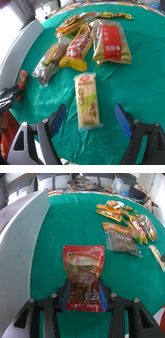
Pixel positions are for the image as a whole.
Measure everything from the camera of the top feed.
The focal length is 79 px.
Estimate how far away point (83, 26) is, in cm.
17.5
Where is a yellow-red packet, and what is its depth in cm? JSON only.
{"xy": [77, 50], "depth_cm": 14.5}
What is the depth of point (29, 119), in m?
0.157
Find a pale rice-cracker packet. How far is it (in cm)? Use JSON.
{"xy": [87, 99], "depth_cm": 12.0}
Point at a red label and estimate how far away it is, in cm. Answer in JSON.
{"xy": [111, 41], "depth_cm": 11.0}
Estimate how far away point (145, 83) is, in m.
0.118
